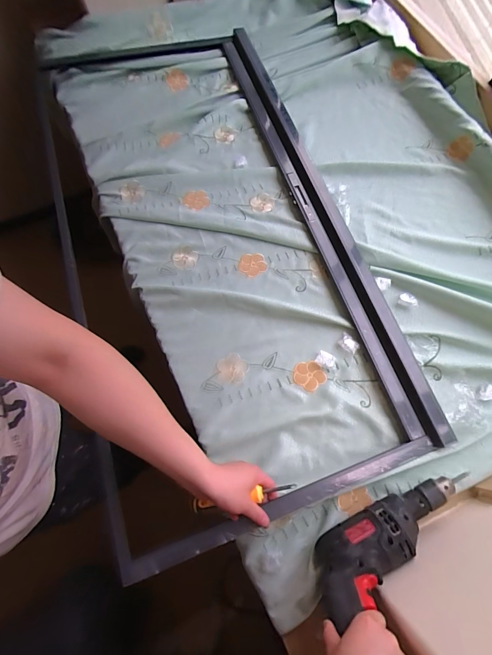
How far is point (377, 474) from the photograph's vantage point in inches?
21.34

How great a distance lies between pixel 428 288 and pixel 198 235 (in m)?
0.51

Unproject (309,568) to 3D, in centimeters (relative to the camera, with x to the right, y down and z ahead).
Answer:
(10.4, 39.3, 51.6)

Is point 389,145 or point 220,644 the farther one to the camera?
point 220,644

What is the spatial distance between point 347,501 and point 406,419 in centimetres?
18.2

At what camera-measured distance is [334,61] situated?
0.87m

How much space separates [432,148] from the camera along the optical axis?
0.81 metres

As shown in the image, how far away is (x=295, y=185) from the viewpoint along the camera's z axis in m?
0.76

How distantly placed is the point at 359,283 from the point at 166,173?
0.52m

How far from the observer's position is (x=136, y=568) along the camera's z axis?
44.4cm

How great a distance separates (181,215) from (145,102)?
1.239ft

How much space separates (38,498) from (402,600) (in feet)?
1.95

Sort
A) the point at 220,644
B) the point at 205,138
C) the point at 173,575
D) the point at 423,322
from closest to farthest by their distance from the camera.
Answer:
the point at 423,322 → the point at 205,138 → the point at 220,644 → the point at 173,575

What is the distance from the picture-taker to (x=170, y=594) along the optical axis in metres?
1.22

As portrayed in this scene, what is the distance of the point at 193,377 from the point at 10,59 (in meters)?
1.22

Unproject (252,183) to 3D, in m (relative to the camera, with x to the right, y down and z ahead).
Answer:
(0.015, -0.350, 0.769)

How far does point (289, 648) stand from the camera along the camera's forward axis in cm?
49.6

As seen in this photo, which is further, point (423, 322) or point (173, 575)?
point (173, 575)

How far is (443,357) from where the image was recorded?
62.7cm

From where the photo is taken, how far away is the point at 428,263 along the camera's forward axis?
0.69 m

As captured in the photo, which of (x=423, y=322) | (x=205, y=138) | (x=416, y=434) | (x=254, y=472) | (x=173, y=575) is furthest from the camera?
(x=173, y=575)

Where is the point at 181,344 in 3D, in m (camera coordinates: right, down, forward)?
(-0.133, 0.034, 0.649)

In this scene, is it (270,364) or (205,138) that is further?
(205,138)
